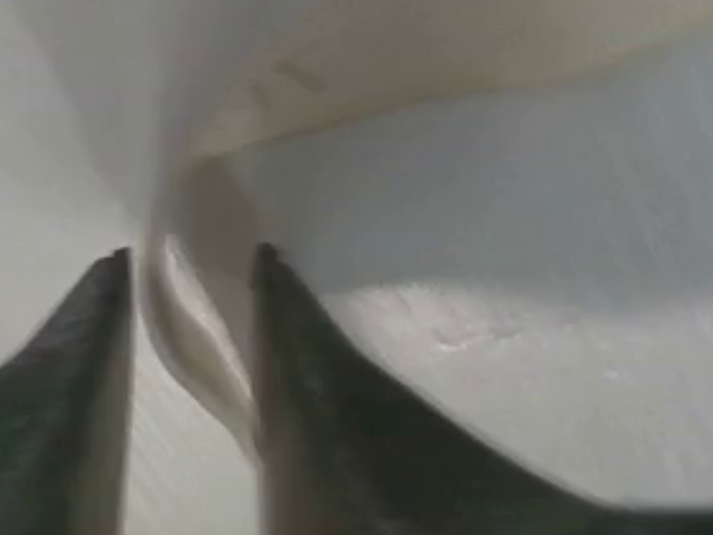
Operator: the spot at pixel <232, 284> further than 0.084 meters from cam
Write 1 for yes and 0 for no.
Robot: 1
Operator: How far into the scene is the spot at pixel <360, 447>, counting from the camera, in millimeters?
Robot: Roughly 88 millimeters.
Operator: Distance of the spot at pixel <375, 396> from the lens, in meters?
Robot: Roughly 0.098 meters.
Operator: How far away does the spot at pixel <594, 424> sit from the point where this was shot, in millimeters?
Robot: Roughly 154 millimeters.
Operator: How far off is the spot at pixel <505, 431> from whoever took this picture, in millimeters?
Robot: Roughly 158 millimeters.
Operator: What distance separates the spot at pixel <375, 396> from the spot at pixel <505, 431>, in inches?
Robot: Roughly 2.5 inches.
